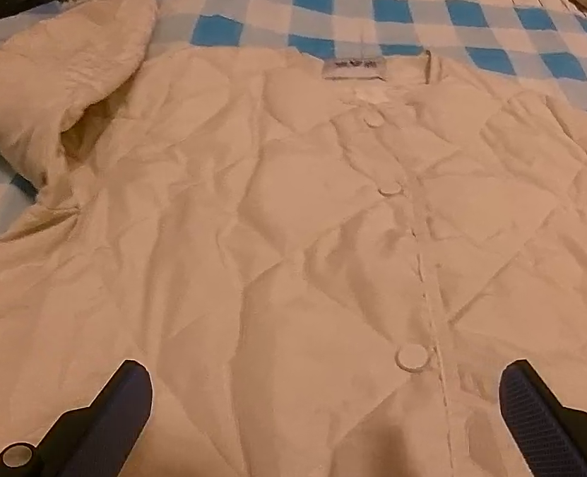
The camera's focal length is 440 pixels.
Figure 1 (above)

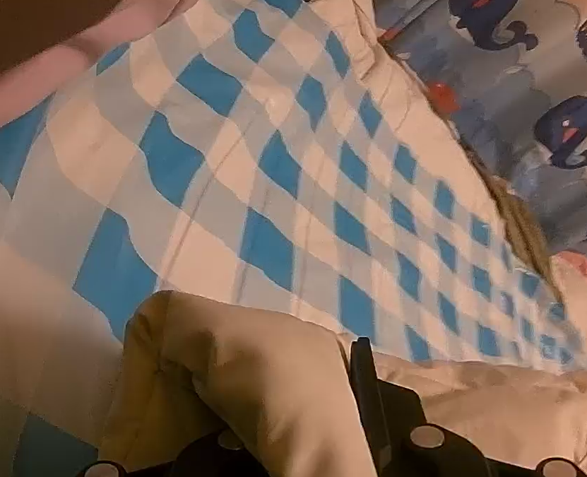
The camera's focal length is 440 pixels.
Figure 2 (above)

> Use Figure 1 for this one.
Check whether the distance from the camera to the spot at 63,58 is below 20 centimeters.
No
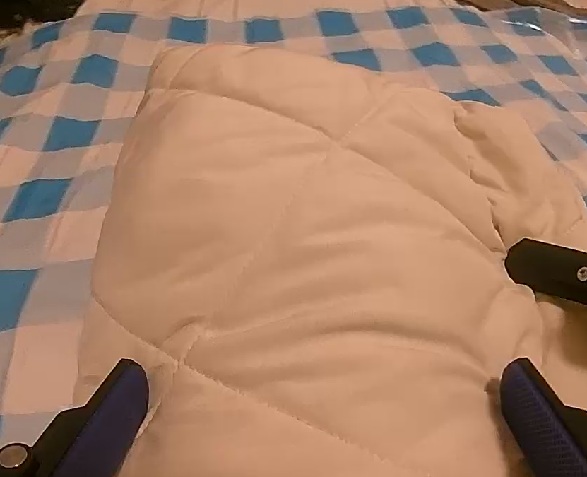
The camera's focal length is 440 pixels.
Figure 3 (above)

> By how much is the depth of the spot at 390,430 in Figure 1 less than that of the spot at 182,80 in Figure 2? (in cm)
15 centimeters
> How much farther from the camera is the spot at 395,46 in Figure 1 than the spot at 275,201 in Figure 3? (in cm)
36 centimeters
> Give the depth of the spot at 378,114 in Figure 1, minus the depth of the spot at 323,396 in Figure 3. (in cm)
26 centimeters
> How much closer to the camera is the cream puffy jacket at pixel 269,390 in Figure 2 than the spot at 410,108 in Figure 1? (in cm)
30 centimeters
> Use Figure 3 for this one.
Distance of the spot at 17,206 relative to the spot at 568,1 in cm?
121 centimeters
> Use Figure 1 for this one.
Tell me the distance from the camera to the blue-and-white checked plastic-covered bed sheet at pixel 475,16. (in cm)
52 centimeters
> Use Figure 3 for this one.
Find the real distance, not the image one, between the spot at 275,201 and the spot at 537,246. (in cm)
10 centimeters
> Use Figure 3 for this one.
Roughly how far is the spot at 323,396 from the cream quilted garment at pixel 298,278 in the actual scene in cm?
3 centimeters
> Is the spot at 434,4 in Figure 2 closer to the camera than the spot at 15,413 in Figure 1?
No
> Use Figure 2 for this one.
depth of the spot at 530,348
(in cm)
76 centimeters
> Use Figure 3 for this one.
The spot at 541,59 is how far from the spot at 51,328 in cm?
70 centimeters
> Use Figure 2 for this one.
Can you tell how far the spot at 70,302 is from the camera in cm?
16 centimeters
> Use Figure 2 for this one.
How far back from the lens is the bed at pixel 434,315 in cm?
53 centimeters
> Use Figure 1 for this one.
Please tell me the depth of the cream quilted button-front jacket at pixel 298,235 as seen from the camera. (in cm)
25 centimeters
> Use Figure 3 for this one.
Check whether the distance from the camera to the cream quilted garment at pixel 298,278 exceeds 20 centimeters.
No
